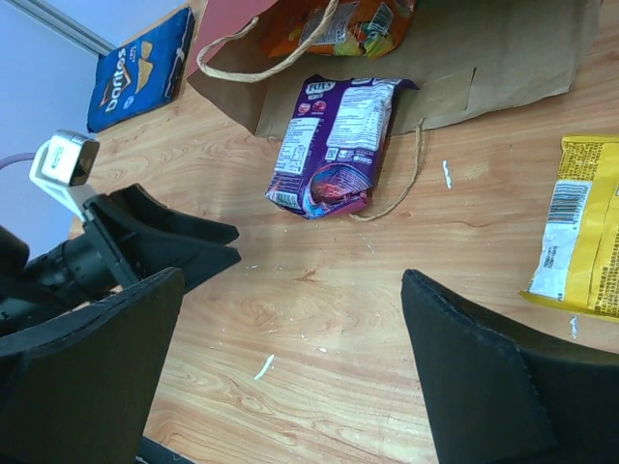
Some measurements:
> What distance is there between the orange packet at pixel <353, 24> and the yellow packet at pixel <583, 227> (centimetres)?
27.3
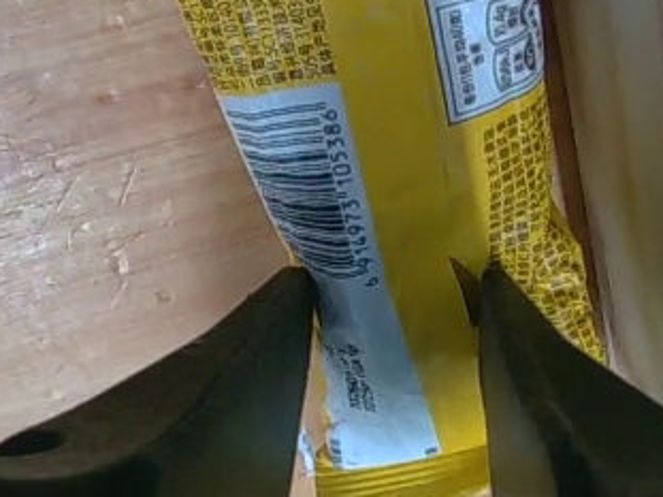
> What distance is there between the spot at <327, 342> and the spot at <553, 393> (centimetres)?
6.0
